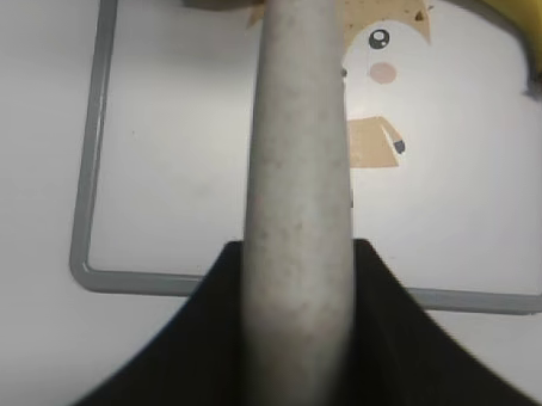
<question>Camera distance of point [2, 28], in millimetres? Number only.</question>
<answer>273</answer>
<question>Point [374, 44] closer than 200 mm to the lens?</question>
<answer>no</answer>
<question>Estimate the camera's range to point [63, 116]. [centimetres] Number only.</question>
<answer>27.2</answer>
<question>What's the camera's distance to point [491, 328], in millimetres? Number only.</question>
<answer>274</answer>
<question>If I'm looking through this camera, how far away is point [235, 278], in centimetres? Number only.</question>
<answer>10.1</answer>
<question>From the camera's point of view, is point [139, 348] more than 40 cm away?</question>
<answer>no</answer>
